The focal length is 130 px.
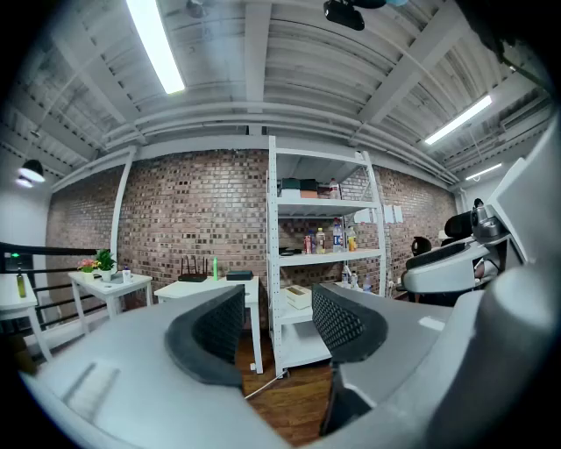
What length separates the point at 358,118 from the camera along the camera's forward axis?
151.9cm

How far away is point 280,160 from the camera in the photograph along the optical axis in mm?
1100

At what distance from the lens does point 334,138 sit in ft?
6.081

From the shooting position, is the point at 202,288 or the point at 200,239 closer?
the point at 202,288

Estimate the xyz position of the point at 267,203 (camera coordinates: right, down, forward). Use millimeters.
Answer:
(-142, -230, 1479)

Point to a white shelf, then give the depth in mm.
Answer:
(317, 257), 871 mm

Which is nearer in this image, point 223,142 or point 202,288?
point 202,288

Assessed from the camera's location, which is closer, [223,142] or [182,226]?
[182,226]

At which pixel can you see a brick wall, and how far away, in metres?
[189, 218], 1.363 metres

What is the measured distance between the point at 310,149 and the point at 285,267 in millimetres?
1674

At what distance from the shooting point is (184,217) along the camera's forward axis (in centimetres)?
135.5

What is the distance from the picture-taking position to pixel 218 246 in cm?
137.5

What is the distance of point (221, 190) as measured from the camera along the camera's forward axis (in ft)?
4.811

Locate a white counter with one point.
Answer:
(204, 288)

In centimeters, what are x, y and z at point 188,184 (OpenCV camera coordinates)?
(-113.2, -48.0, 141.3)

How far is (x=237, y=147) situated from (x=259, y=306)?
6.500 ft

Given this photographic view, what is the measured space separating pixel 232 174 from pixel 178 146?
99.9 cm

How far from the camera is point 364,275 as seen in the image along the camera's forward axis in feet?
5.246

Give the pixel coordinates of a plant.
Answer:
[104, 260]

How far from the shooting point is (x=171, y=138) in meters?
1.465

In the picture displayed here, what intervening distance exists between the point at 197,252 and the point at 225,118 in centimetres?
157.9
